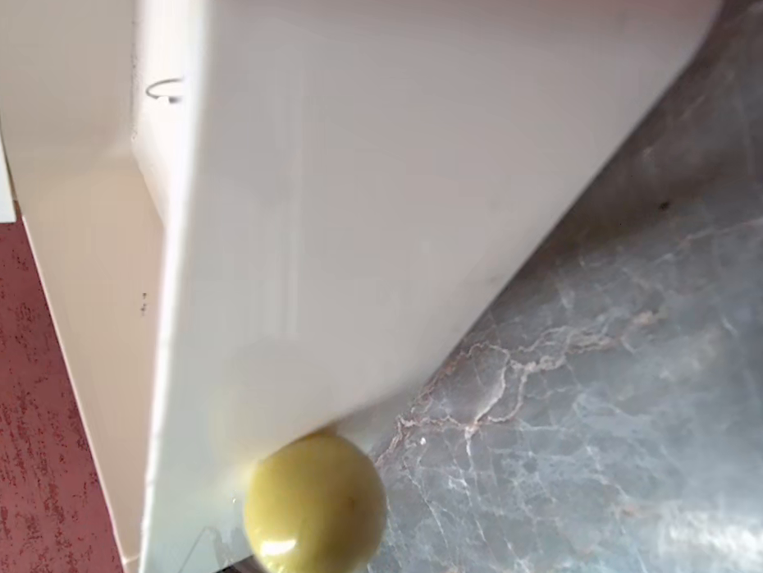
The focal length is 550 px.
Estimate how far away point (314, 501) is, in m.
0.10
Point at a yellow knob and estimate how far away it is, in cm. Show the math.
Pixel: (317, 492)
Opposite edges: (252, 551), (378, 475)
Apparent size = sqrt((378 - 252)^2 + (551 - 475)^2) = 147 px
Actual size ≈ 2.8 cm
Distance = focal length * actual size / apparent size = 550 * 2.8 / 147 = 10.5 cm
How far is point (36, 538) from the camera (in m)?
0.71
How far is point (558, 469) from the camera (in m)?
0.18
